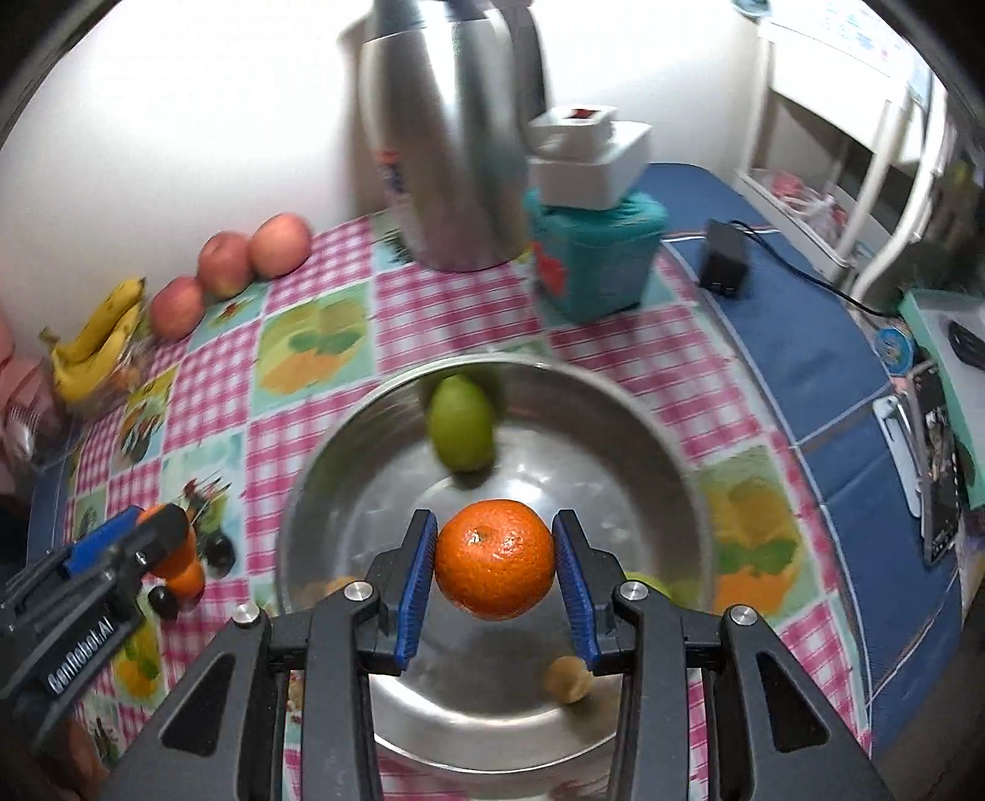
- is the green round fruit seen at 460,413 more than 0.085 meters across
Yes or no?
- No.
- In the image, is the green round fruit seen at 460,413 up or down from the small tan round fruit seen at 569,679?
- Up.
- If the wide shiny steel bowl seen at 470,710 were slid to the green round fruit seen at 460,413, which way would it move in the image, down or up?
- Up.
